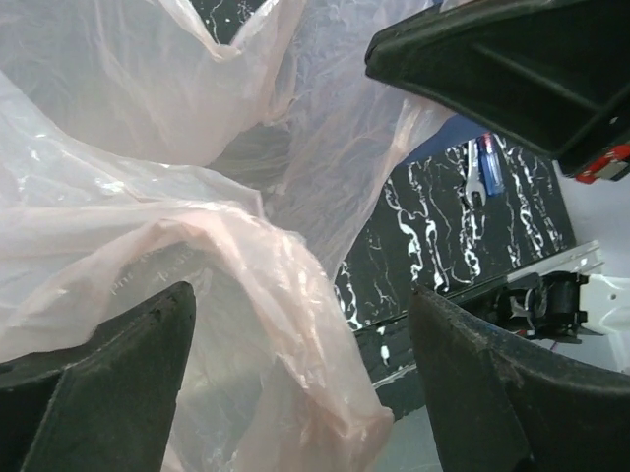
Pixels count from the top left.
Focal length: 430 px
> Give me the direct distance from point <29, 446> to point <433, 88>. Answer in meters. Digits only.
0.155
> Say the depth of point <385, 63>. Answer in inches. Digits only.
6.0
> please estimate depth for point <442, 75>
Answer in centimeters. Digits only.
15.3
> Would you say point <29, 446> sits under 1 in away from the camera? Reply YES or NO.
NO
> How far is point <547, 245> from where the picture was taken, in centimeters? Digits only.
74.2
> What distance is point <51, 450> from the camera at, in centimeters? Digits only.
6.5
